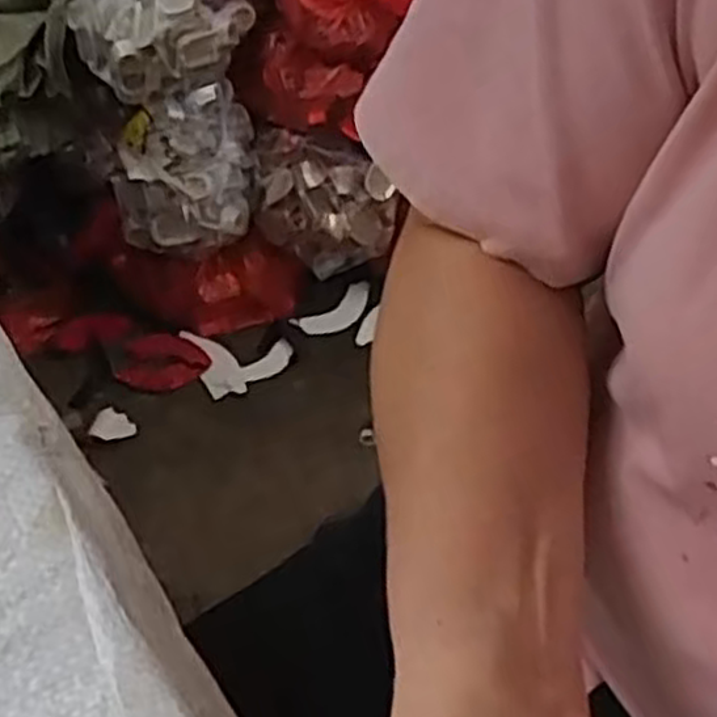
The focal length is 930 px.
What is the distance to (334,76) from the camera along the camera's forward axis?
3.736 feet

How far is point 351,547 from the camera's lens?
0.513 meters

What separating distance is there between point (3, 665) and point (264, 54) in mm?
1040

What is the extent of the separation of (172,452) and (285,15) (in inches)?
22.39

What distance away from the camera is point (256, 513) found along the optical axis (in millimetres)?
1105

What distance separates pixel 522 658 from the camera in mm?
224

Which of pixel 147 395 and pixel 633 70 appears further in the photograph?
pixel 147 395

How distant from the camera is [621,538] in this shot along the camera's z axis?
0.984ft

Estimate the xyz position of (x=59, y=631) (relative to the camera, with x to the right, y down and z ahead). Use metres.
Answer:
(-0.091, 0.083, 0.291)

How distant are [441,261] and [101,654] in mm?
164

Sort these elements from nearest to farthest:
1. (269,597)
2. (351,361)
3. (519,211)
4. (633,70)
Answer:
(633,70), (519,211), (269,597), (351,361)

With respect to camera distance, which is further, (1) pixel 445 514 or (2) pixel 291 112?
(2) pixel 291 112

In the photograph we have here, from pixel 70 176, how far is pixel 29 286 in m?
0.154

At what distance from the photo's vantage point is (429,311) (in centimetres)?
30.2

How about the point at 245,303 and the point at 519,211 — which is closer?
the point at 519,211

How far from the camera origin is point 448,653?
21.9 centimetres

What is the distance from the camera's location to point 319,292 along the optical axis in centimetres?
129.2

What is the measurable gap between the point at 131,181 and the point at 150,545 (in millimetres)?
429

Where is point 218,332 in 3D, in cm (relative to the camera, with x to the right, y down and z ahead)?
(-18.8, -3.6, 125.2)

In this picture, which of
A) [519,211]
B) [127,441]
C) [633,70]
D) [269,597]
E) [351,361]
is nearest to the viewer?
[633,70]

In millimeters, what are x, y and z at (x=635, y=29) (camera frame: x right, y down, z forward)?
(71, -84, 234)

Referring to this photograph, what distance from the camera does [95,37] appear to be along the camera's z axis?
112.8 cm

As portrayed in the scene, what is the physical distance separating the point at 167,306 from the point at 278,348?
16.3cm
